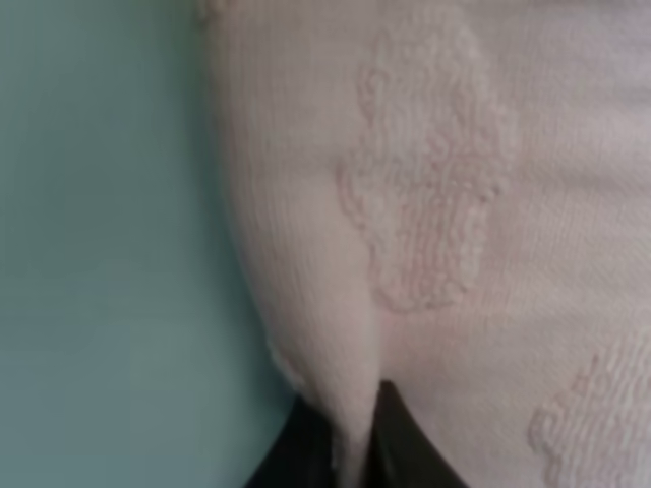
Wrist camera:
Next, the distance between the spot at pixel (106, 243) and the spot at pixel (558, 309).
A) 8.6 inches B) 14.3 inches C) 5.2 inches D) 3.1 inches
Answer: D
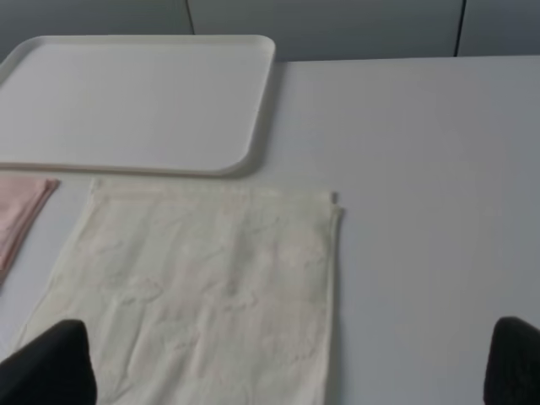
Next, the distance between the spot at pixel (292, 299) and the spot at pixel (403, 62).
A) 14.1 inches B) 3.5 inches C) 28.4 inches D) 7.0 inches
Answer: A
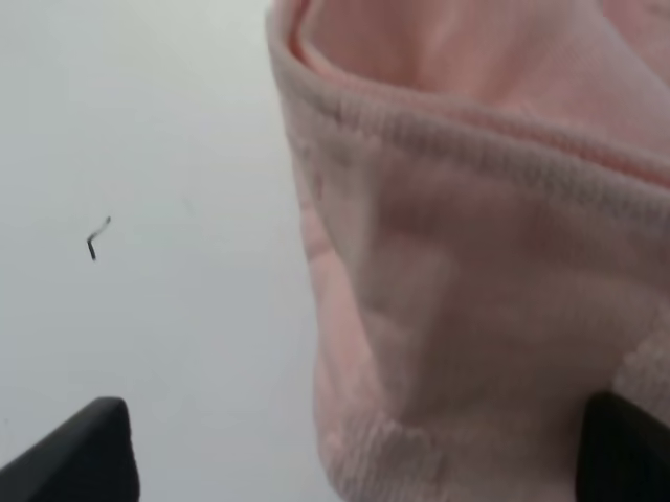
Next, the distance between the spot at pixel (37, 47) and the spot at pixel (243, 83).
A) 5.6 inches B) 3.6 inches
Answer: B
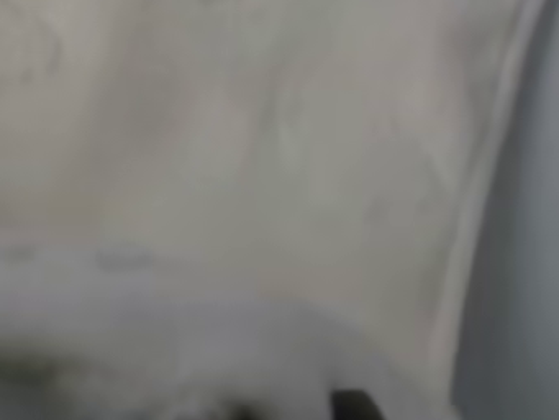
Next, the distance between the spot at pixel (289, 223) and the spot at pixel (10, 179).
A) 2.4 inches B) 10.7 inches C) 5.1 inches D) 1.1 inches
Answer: A
